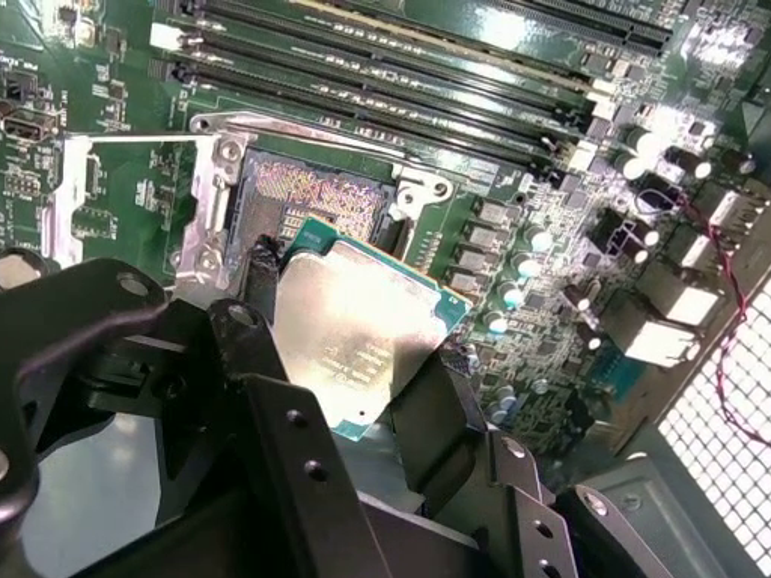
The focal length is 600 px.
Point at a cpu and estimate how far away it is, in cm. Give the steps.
Position in the image: (353, 337)
Opposite edges: (285, 266), (412, 375)
Apparent span = √((412 − 285)² + (375 − 266)²) = 167 px
Actual span ≈ 4.0 cm
Distance from the camera = focal length × actual span / apparent span = 600 × 4.0 / 167 = 14.4 cm
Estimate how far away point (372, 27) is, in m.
0.20
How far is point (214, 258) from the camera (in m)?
0.24
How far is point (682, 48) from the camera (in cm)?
20.6
